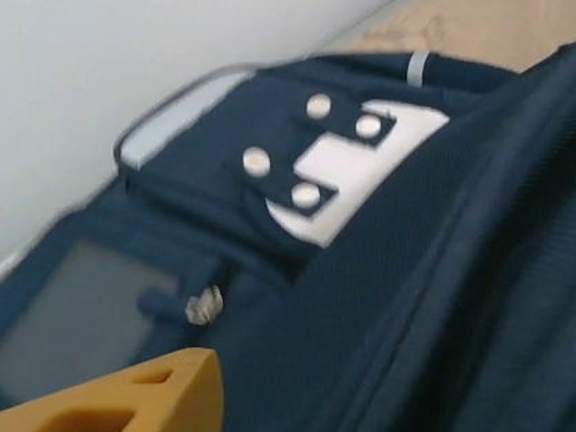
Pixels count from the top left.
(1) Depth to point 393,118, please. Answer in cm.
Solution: around 29.7 cm
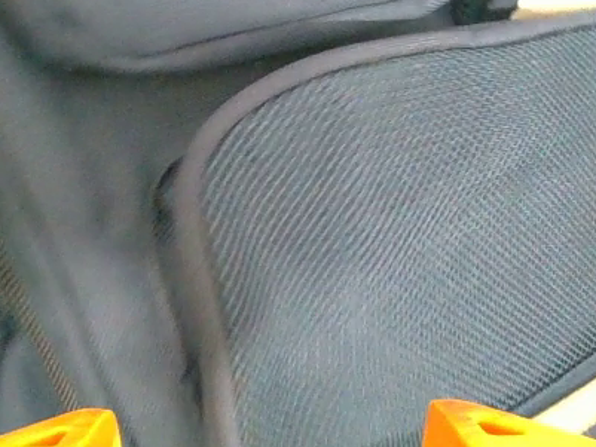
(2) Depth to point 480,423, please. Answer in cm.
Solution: around 8.3 cm
